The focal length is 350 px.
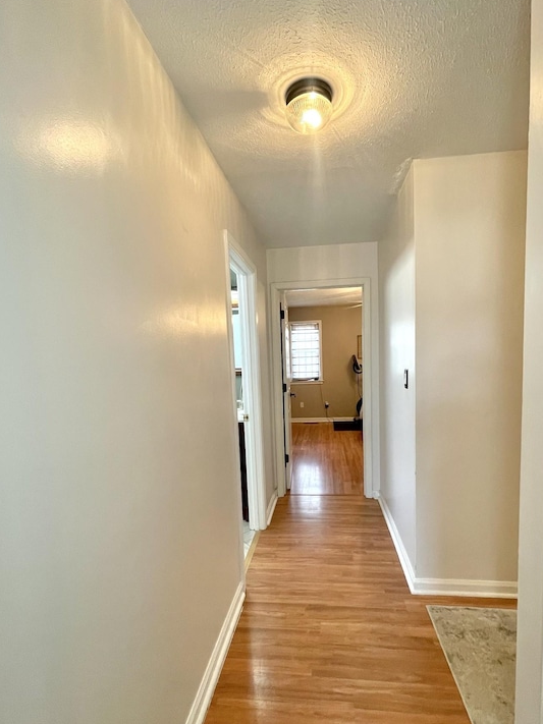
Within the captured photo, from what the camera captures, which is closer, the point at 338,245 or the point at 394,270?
the point at 394,270

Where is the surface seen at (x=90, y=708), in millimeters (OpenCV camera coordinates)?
(-393, 756, 739)

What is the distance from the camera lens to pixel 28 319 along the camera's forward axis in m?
0.67

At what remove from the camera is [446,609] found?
1760mm

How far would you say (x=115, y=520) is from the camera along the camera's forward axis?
879 mm

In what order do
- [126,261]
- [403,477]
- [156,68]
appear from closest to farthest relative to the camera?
[126,261] < [156,68] < [403,477]

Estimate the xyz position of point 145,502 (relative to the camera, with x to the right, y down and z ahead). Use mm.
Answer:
(-364, 413, 1022)

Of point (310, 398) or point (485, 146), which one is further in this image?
point (310, 398)

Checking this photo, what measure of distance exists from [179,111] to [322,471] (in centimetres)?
370

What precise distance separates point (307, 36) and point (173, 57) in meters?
0.44

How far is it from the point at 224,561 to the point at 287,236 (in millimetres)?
2485

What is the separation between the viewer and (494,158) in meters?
1.83

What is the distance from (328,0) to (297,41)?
15 cm

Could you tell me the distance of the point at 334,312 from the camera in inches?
280

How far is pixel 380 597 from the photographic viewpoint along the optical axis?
1881mm

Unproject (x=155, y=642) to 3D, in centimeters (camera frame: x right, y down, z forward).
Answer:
(-35, 84, 102)

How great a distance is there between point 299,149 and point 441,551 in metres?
2.27

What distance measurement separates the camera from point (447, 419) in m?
1.89

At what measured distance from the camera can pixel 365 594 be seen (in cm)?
191

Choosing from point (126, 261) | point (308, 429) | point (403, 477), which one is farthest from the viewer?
point (308, 429)

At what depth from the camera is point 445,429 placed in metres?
1.90

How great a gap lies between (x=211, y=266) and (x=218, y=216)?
13.3 inches

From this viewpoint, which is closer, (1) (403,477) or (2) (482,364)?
(2) (482,364)
